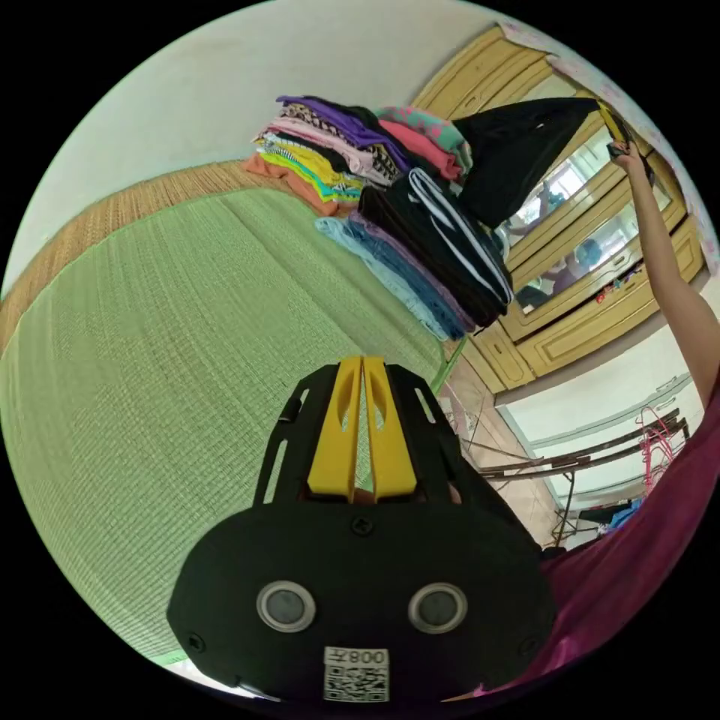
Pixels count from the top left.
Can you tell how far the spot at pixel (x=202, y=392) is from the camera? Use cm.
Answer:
roughly 30.2 centimetres
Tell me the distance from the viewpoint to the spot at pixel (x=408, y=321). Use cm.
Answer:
roughly 62.0 centimetres
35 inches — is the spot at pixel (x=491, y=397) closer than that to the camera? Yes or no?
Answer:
no
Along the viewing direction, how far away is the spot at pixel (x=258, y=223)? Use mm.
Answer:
roughly 513 millimetres
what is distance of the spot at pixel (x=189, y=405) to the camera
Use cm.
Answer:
roughly 28.3 centimetres
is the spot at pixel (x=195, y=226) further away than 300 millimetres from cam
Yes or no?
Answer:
yes
